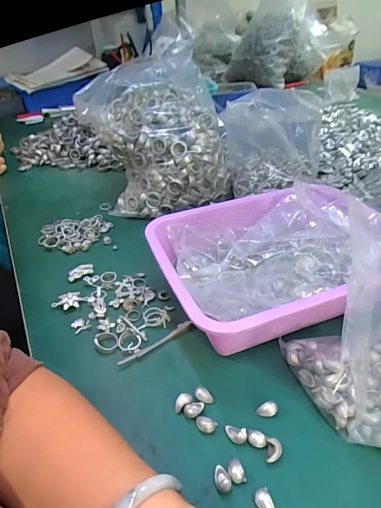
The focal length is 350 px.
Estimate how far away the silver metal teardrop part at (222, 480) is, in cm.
29.0
